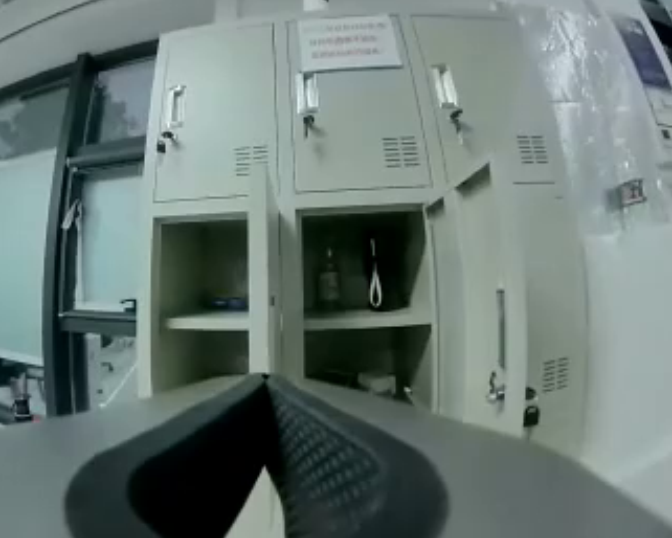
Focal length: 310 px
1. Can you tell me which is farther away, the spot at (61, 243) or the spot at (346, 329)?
The spot at (61, 243) is the farther one.
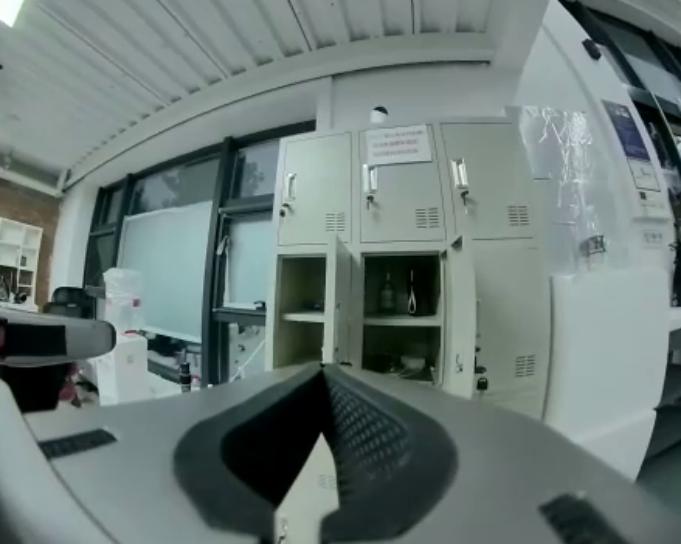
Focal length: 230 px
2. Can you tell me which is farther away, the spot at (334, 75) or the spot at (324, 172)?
The spot at (334, 75) is the farther one.
